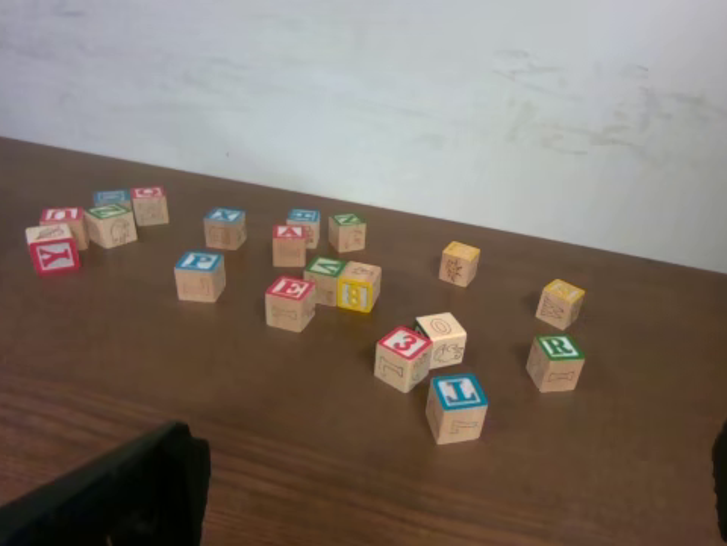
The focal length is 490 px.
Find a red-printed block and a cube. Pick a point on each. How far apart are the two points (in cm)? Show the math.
Red-printed block: pixel (53, 251), depth ~ 40.9 cm
Cube: pixel (458, 404), depth ~ 30.6 cm
Difference in the image plane ~ 35.0 cm
Depth difference = 40.9 - 30.6 = 10.3 cm
Distance = sqrt(difference in the image plane**2 + depth difference**2) = sqrt(35.0**2 + 10.3**2) = 36.5 cm
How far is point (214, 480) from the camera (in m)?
0.27
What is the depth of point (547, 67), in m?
0.53
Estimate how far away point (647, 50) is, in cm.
50.2
